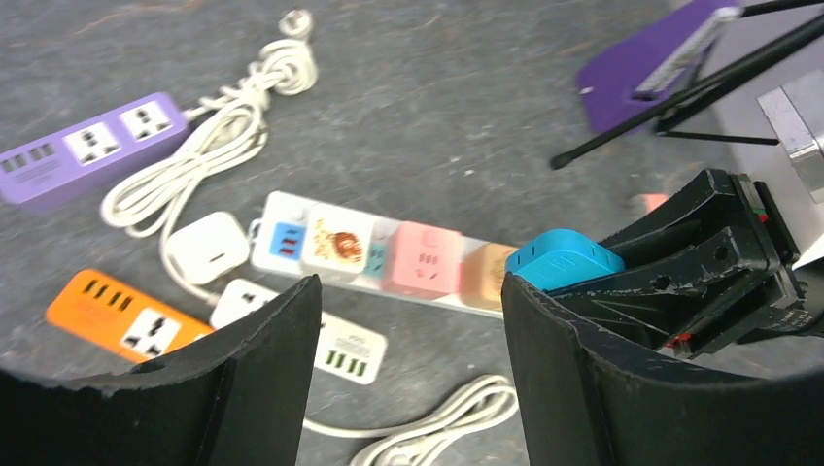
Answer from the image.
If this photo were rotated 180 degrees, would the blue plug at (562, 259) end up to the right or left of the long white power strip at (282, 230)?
left

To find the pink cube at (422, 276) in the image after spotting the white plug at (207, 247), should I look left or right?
right

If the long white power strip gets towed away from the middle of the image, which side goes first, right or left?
left

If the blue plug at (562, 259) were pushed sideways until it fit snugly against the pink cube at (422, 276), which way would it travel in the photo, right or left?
left

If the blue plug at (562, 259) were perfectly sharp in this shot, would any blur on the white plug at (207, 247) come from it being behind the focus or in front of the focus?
behind the focus

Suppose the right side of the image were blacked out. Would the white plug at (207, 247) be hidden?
no

